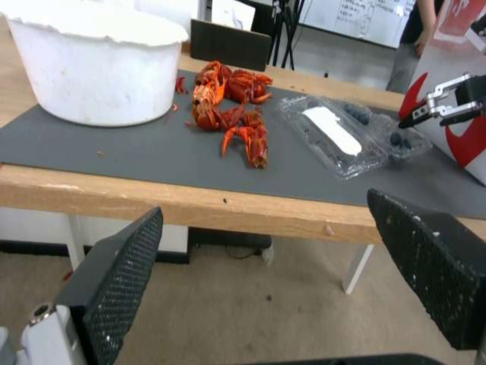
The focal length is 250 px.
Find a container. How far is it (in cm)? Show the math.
Pixel: (355, 135)
Edge pixels: (281, 115), (400, 161)
Span in pixels = √((400 - 281)² + (161 - 115)²) = 128 px
Real span ≈ 21.8 cm
Distance = focal length × real span / span in pixels = 250 × 21.8 / 128 = 42.6 cm
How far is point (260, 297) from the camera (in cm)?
114.7
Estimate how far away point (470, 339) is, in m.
0.07
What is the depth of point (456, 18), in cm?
50.6
